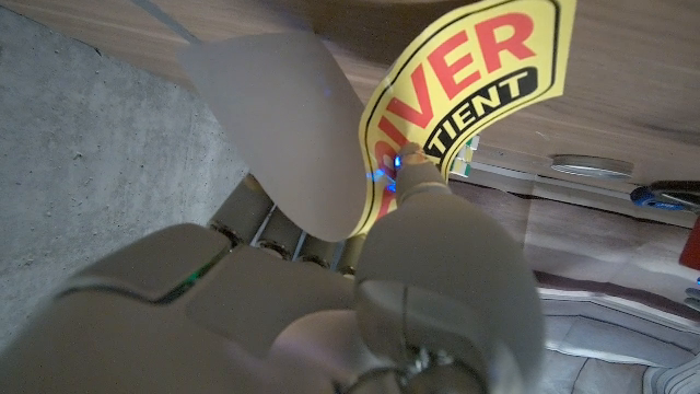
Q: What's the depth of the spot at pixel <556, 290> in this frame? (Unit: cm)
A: 59.6
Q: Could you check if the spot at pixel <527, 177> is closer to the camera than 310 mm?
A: No
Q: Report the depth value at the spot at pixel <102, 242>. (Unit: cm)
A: 41.2
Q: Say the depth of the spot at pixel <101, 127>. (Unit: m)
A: 0.375
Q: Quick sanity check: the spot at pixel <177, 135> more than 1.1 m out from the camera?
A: No
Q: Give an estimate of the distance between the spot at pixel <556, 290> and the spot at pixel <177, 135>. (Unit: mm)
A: 951
